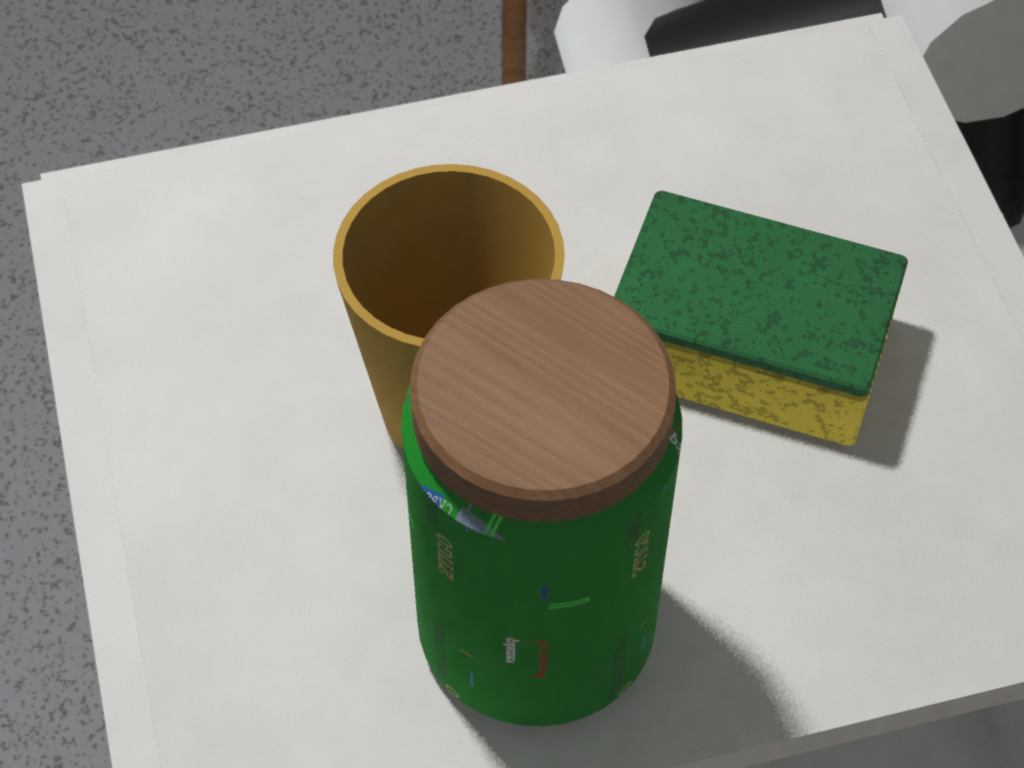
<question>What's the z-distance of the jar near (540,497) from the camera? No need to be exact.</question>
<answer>about 20 in</answer>
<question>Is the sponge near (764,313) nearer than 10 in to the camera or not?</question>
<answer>no</answer>
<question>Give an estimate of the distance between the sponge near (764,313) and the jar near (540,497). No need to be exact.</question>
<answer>about 7 in</answer>
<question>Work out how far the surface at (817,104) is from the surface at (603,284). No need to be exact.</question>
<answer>about 5 in</answer>
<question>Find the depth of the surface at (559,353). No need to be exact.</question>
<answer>about 21 in</answer>
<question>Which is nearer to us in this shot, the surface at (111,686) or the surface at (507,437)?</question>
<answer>the surface at (507,437)</answer>
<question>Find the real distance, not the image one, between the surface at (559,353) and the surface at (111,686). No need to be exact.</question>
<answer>about 8 in</answer>
